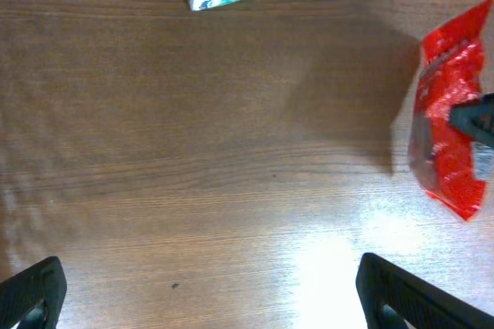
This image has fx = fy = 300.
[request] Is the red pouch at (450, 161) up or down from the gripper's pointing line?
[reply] down
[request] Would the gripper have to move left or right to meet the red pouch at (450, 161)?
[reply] right
